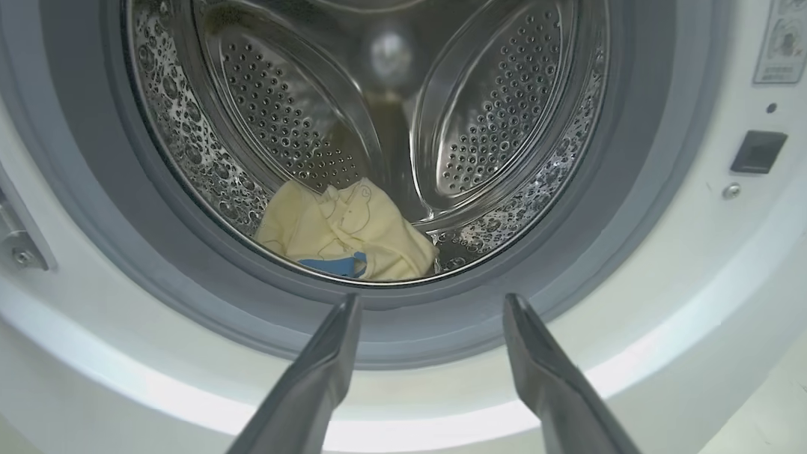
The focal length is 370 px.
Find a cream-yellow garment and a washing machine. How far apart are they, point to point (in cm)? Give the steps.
Cream-yellow garment: pixel (325, 226), depth ≈ 46.2 cm
Washing machine: pixel (634, 151), depth ≈ 18.8 cm
Gap in the image plane ≈ 24.4 cm
Depth gap = 46.2 - 18.8 = 27.4 cm
Distance = √(gap in the image plane² + depth gap²) = √(24.4² + 27.4²) = 36.7 cm
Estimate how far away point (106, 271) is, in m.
0.202
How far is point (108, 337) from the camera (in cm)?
22.9
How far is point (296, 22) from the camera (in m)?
0.435
